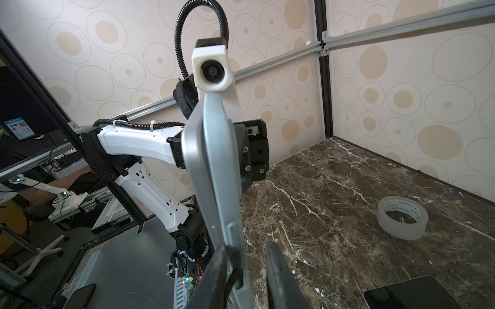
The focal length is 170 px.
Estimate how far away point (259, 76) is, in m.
0.745
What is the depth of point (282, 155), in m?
0.930
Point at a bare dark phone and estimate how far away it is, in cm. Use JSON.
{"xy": [418, 293], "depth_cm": 34.2}
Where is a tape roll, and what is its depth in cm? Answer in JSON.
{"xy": [404, 231], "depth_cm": 41.9}
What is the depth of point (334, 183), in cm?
64.4
